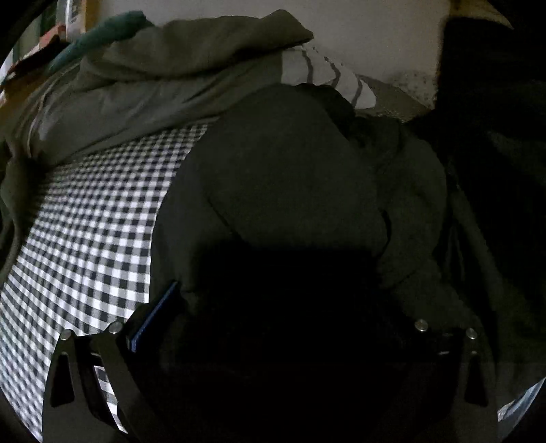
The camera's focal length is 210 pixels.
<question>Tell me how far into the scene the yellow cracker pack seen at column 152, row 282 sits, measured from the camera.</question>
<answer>not visible</answer>
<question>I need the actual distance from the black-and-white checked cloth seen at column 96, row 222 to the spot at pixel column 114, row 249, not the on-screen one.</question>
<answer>around 2.0 inches</answer>
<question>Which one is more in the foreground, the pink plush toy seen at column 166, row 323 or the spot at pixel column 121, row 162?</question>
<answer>not in the image</answer>
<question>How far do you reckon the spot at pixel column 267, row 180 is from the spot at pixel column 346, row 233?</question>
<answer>around 2.1 inches</answer>
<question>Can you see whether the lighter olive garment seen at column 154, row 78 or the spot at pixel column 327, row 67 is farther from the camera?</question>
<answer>the spot at pixel column 327, row 67</answer>
